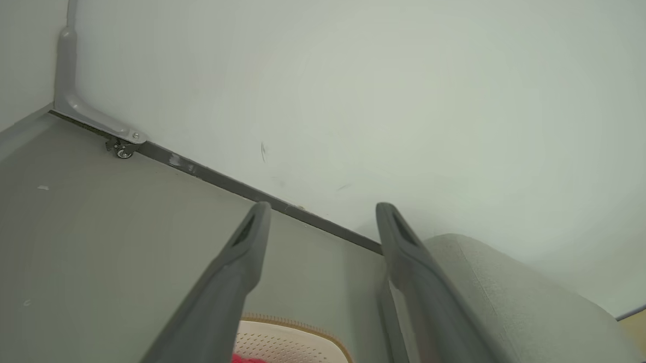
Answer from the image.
**Which one is deeper in the image, the surface at (127, 108) or the surface at (562, 332)?
(a) the surface at (127, 108)
(b) the surface at (562, 332)**
(a)

**From where this photo was taken, how far away is the basket at (285, 346)?
(a) 180.1 centimetres
(b) 49.6 centimetres
(c) 94.5 centimetres**
(b)

**Say the depth of the surface at (374, 99).
(a) 49.8 centimetres
(b) 69.9 centimetres**
(b)

**Tell me the distance between the camera and the surface at (461, 63).
(a) 64.3 centimetres
(b) 25.2 centimetres
(c) 40.3 centimetres**
(a)

**I'd like the distance from the camera to the surface at (233, 216).
(a) 151.2 centimetres
(b) 41.0 centimetres
(c) 78.8 centimetres**
(c)

**the seat at (503, 299) further than 80 centimetres from cam
(a) Yes
(b) No**
(b)

**Are the camera and the surface at (141, 71) less than 46 centimetres apart?
(a) Yes
(b) No**
(b)

